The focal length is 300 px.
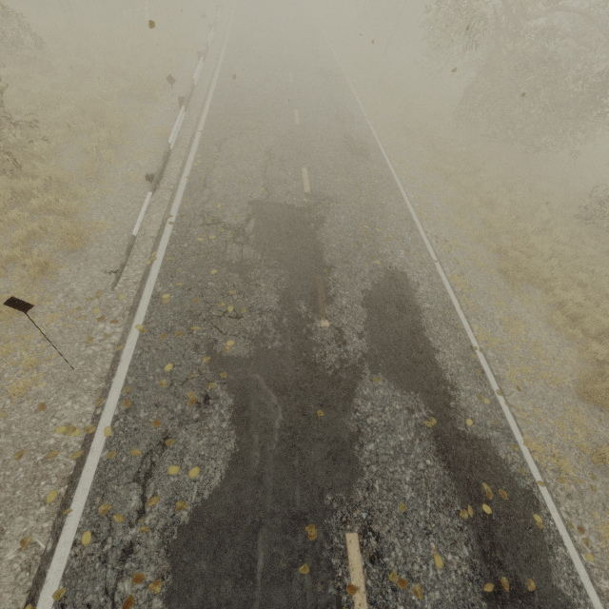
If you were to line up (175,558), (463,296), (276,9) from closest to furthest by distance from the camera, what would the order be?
1. (175,558)
2. (463,296)
3. (276,9)

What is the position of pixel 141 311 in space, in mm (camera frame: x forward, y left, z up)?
(5910, 3167, -139)

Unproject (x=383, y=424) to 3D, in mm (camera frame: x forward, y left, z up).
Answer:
(5328, -1374, -2106)

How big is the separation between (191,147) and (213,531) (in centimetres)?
1048

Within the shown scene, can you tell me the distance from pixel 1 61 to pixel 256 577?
17.6 meters

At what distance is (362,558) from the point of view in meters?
4.11

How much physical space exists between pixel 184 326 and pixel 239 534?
11.4 feet

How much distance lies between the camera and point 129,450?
14.6 feet

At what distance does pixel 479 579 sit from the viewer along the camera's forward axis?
13.9ft

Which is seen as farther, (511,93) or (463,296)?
(511,93)

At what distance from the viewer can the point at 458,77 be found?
19.0 metres

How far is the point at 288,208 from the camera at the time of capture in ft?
28.7

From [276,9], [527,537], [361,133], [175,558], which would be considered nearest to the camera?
[175,558]

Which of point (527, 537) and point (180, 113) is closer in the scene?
point (527, 537)

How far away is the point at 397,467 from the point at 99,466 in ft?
14.6

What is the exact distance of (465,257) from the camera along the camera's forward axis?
947cm

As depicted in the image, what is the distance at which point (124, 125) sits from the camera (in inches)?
399

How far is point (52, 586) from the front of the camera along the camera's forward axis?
11.5 ft

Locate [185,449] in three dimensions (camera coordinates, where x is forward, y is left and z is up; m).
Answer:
(4.55, 1.78, -2.17)

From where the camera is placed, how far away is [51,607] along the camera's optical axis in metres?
3.40

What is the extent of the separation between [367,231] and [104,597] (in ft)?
28.5

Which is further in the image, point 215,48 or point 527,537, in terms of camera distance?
point 215,48

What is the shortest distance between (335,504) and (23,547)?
12.9 feet
